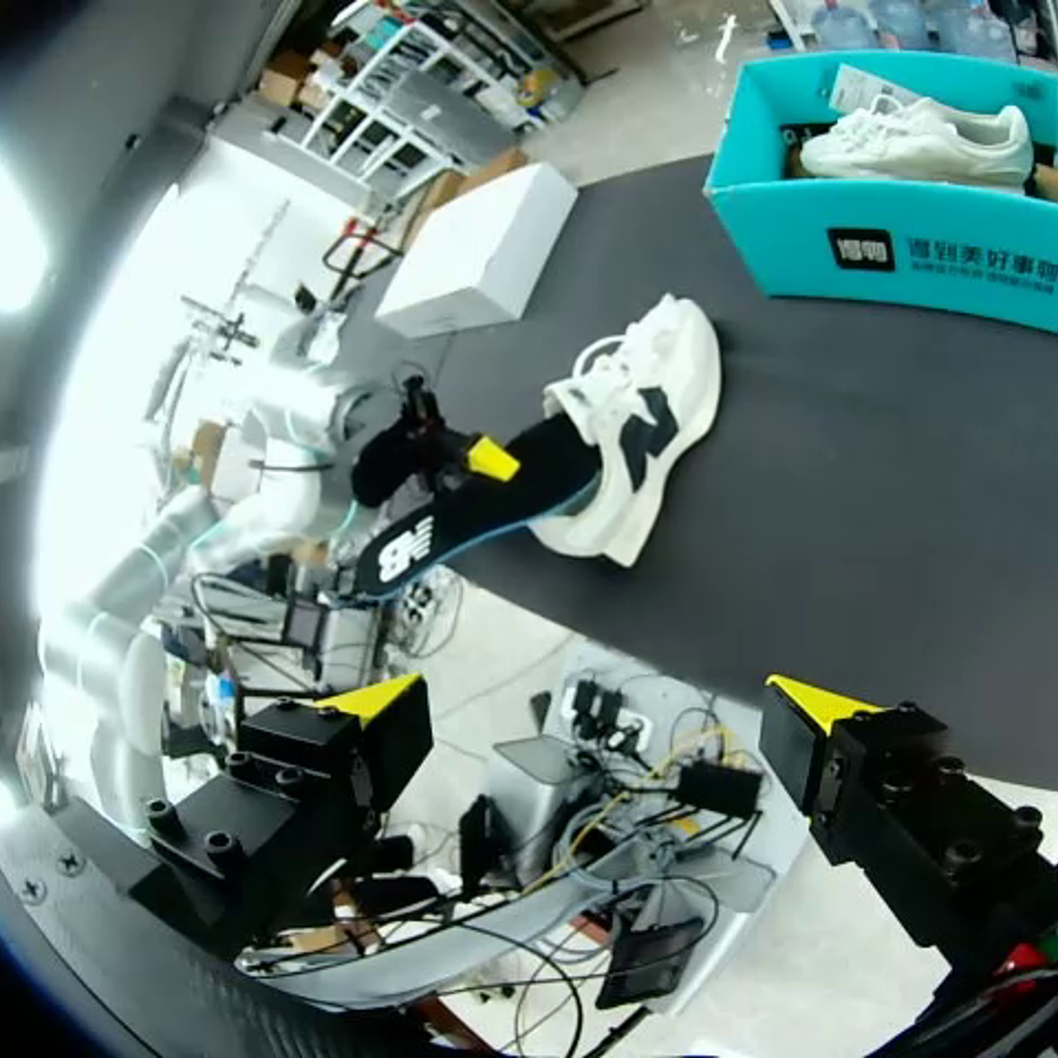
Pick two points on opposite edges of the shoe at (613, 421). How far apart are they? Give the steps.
Actual span ≈ 14.1 cm
Edges: (550, 386), (679, 458)
Apparent span = √((679 - 550)² + (458 - 386)²) = 148 px
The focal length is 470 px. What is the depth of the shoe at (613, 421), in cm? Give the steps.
Distance from the camera = focal length × actual span / apparent span = 470 × 14.1 / 148 = 44.8 cm
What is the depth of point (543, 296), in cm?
66.3
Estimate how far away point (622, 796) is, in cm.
103.8
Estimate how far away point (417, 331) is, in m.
0.85
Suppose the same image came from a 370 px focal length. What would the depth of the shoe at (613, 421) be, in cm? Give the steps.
Distance from the camera = focal length × actual span / apparent span = 370 × 14.1 / 148 = 35.2 cm
